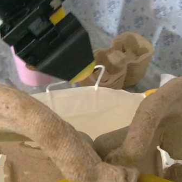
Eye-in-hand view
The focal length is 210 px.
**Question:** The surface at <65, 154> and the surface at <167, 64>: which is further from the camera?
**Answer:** That's the surface at <167, 64>.

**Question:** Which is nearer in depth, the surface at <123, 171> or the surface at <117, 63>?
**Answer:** The closer one is the surface at <123, 171>.

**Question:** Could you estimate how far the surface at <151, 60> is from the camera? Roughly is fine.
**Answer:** Estimated at 76 centimetres.

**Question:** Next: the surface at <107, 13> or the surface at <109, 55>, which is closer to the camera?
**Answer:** Pretty sure it's the surface at <109, 55>.

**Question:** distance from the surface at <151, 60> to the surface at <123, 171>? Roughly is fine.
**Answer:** Around 74 centimetres.

